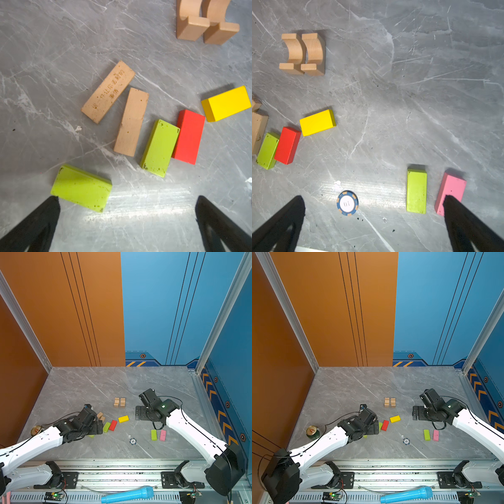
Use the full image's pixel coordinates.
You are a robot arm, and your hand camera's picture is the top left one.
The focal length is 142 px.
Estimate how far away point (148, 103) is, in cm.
18.9
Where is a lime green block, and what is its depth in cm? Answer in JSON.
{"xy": [160, 147], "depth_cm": 17.1}
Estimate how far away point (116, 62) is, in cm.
18.6
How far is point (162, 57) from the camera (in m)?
0.196
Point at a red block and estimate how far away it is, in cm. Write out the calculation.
Location: (189, 136)
Edges: (178, 134), (200, 139)
Size in pixels = sqrt((200 - 178)**2 + (139 - 134)**2) = 23 px
True size ~ 2.9 cm
Depth = focal length * true size / size in pixels = 142 * 2.9 / 23 = 17.9 cm
